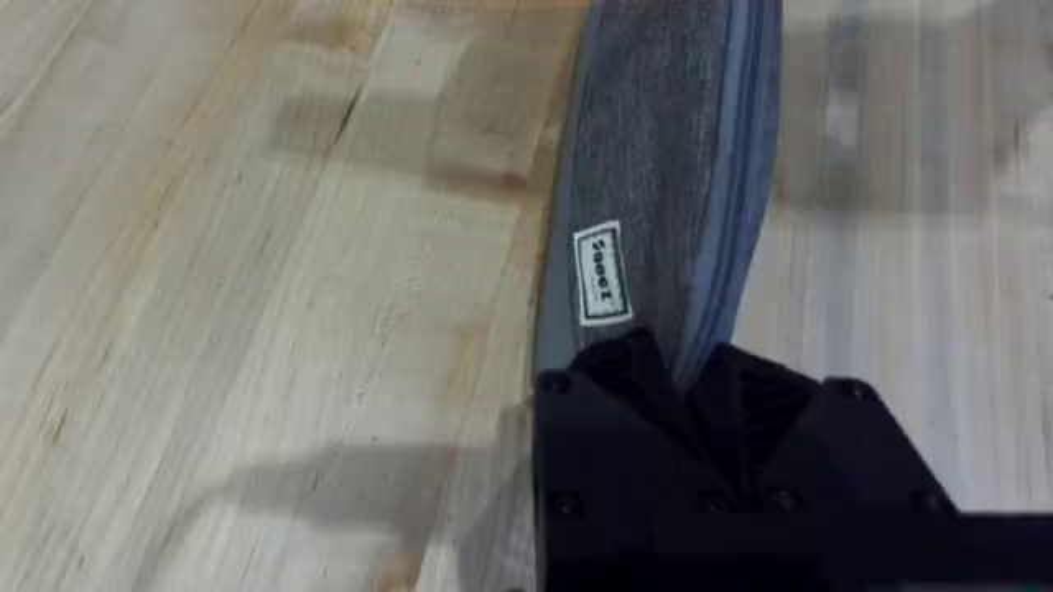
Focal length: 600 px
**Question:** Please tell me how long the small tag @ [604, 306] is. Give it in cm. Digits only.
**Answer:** 3.6

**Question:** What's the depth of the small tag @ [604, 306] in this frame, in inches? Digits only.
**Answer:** 8.4

